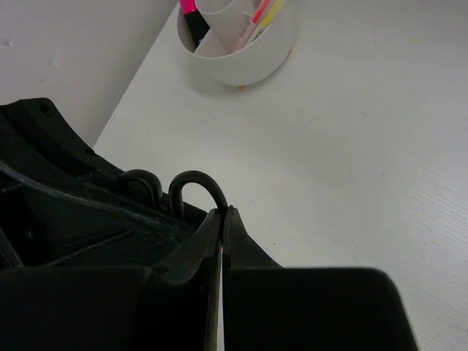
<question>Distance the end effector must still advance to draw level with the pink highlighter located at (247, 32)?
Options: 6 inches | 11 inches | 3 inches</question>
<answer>11 inches</answer>
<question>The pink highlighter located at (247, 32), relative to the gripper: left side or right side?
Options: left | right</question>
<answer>right</answer>
